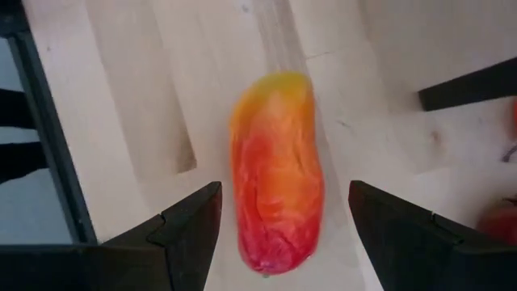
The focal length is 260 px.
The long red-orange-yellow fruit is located 0.03 m from the end effector's fingertips.
